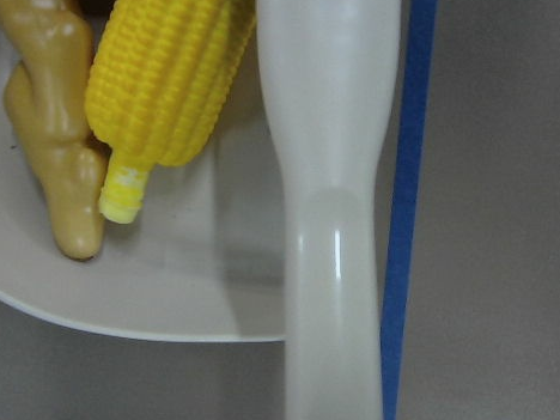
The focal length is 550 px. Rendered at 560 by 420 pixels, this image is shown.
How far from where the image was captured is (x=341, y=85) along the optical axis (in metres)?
0.133

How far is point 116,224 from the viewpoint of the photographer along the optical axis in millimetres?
245

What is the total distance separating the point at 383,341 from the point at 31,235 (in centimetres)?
15.6

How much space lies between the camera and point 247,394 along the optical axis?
0.856 feet

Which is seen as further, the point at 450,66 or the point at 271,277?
the point at 271,277

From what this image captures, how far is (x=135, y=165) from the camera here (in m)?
0.205

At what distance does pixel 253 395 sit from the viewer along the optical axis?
261 mm

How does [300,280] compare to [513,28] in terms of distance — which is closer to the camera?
[300,280]

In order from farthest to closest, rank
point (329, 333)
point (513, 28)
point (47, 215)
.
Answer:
point (47, 215), point (513, 28), point (329, 333)

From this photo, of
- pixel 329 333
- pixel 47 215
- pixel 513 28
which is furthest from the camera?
pixel 47 215

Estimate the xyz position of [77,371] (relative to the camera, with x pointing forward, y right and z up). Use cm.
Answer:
(27.4, -9.8, -7.8)

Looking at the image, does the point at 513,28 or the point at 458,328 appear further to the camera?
the point at 458,328

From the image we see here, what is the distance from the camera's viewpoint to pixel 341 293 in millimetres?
133

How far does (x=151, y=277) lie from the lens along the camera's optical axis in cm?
24.4

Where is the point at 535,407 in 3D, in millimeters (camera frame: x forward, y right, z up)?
(240, 109, -84)

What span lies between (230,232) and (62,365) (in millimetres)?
111

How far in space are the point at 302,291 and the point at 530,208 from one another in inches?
5.27

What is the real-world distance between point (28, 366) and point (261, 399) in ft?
0.385

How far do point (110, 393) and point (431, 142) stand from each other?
19.1 centimetres

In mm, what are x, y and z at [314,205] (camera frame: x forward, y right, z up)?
(134, 8, 1)

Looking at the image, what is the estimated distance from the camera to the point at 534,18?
21.1 cm

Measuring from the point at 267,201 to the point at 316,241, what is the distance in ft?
0.344

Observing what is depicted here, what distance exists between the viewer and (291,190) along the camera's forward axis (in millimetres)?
137
